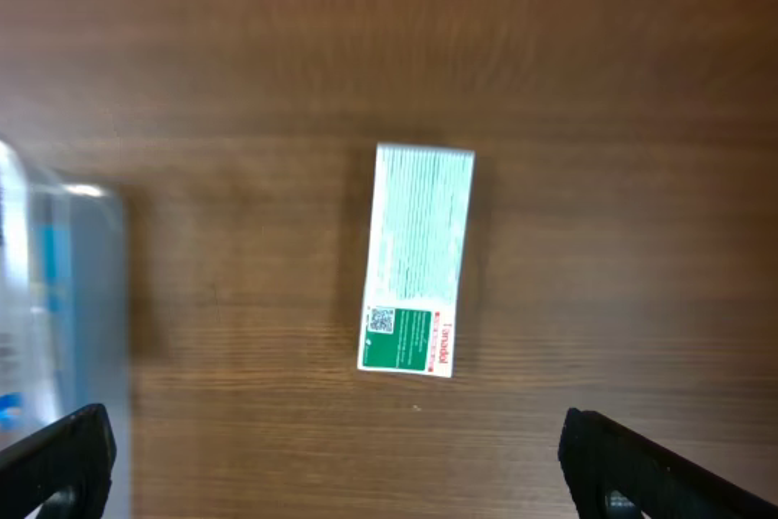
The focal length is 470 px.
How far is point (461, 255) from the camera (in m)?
0.27
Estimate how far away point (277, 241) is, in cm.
27.2
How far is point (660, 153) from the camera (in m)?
0.27
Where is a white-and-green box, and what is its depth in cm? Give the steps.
Pixel: (421, 193)
Edge pixels: (405, 372), (426, 148)
Apparent size = sqrt((426 - 405)^2 + (372 - 148)^2) = 225 px
Real size ≈ 11.9 cm
Distance = focal length * real size / apparent size = 470 * 11.9 / 225 = 24.9 cm
